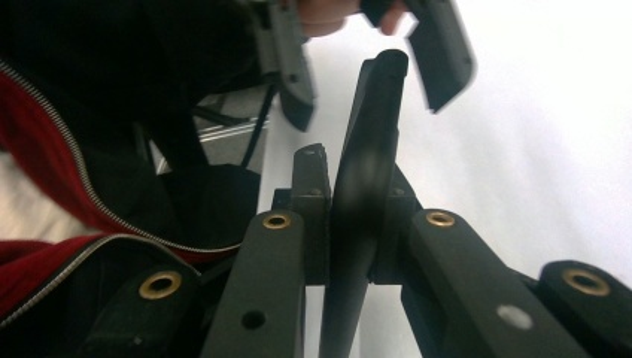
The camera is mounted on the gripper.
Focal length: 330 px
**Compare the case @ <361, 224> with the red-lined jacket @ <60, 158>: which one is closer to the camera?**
case

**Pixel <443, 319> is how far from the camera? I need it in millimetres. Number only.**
58

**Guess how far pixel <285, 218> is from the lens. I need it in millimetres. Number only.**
76

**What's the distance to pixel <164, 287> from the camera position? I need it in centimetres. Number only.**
6.1

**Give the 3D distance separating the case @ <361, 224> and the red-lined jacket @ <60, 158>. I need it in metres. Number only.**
0.267

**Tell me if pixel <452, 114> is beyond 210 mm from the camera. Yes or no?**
Yes.

